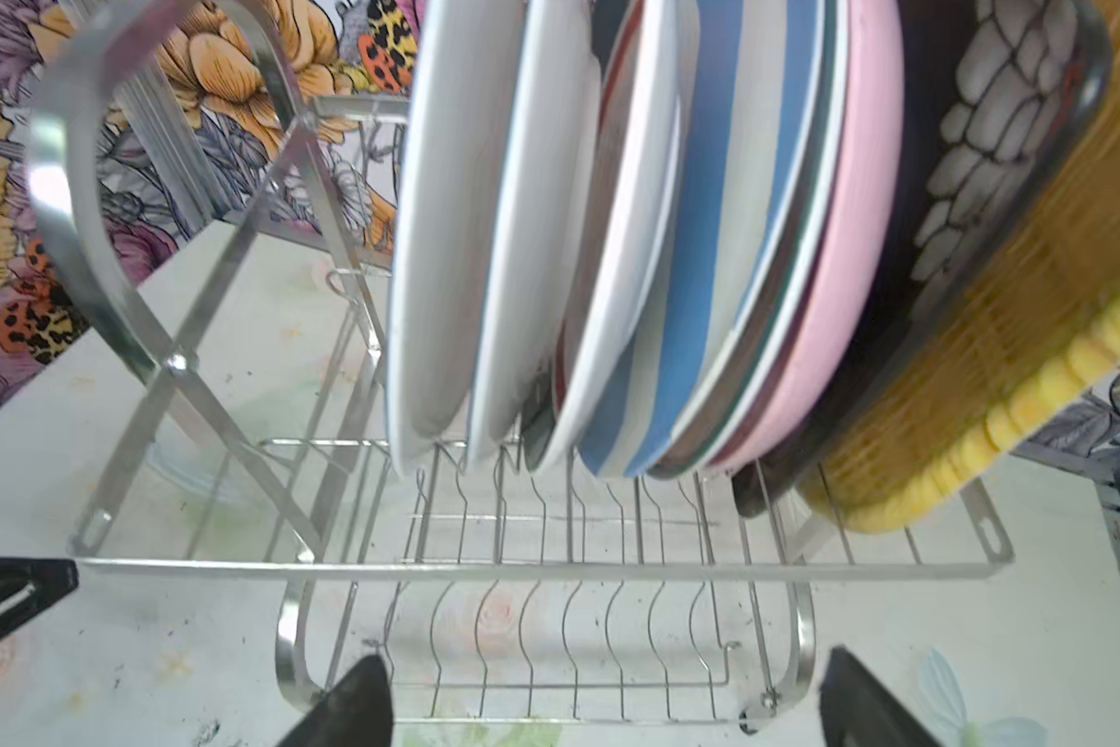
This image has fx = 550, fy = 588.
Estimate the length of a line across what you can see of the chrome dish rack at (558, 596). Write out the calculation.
Actual size: about 43.9 cm
Edge pixels: (28, 180), (793, 703)
Apparent size = sqrt((793 - 28)^2 + (703 - 180)^2) = 927 px
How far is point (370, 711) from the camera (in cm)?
8.4
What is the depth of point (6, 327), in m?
0.552
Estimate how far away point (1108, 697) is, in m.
0.482
